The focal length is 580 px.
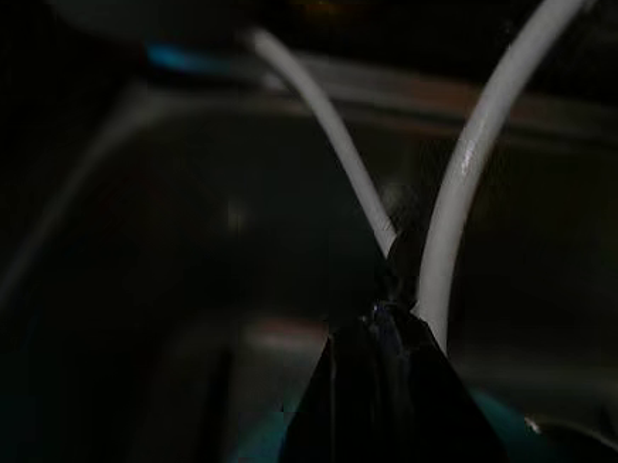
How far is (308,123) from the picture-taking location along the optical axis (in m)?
0.282

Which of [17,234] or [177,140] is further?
[177,140]

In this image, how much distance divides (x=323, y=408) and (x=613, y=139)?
268 millimetres

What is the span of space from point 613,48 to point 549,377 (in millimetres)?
218

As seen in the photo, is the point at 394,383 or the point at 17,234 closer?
the point at 394,383

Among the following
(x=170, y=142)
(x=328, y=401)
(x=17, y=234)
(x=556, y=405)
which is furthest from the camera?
(x=556, y=405)

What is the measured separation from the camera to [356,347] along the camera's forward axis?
9.1cm

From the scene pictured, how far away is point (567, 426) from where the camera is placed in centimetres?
31.8

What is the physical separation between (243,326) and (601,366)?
0.252m

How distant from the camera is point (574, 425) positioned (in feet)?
1.042

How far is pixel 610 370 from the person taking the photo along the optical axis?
394 millimetres

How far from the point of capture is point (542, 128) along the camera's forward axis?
0.941 feet

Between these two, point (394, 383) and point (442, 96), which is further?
point (442, 96)

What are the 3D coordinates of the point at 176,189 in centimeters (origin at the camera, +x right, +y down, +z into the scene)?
(-6.7, -2.2, 29.4)

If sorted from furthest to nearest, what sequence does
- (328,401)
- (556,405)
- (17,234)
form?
(556,405) > (17,234) > (328,401)

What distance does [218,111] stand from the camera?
10.98 inches

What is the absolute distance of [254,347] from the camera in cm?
37.2

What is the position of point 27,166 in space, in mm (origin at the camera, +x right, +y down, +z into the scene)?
(-113, -26, 235)

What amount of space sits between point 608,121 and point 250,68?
7.30 inches

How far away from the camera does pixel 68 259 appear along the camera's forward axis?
242mm

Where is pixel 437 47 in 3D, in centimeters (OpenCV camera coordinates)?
(6.8, -9.8, 30.3)

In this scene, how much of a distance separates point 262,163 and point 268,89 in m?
0.037

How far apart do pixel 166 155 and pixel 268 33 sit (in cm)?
7.7
